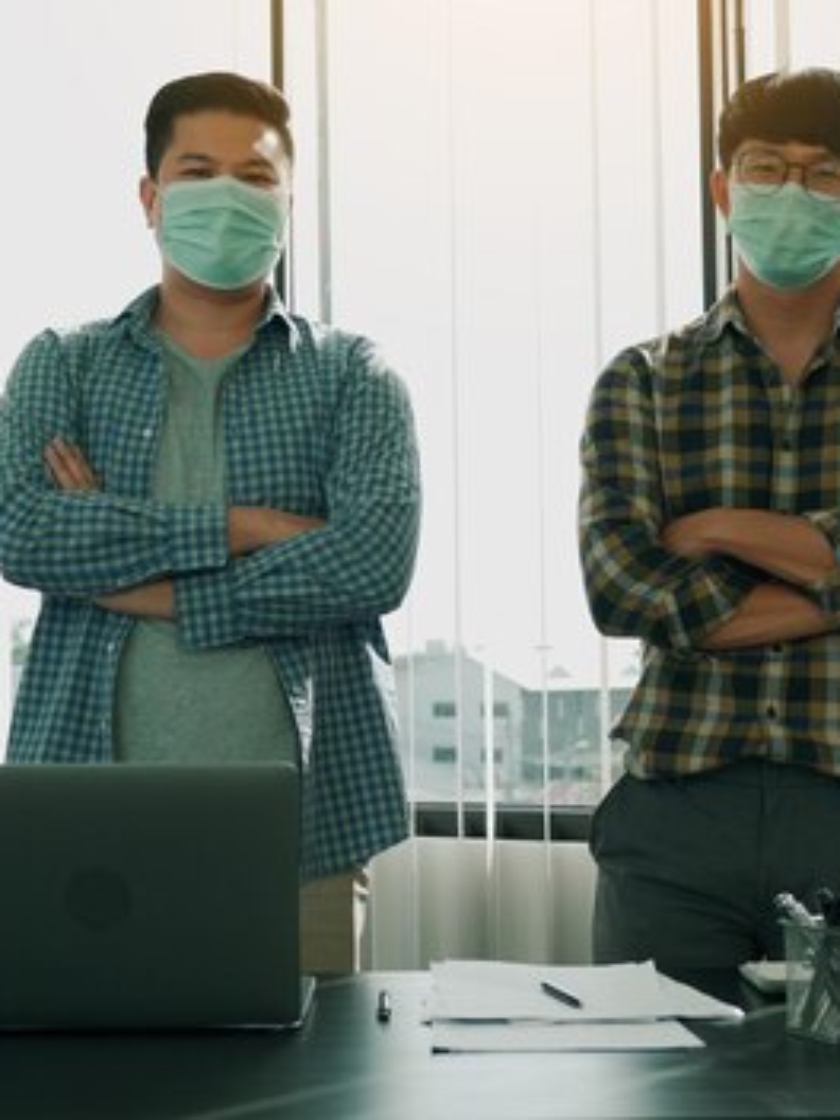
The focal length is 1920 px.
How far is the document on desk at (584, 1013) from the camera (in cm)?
166.7
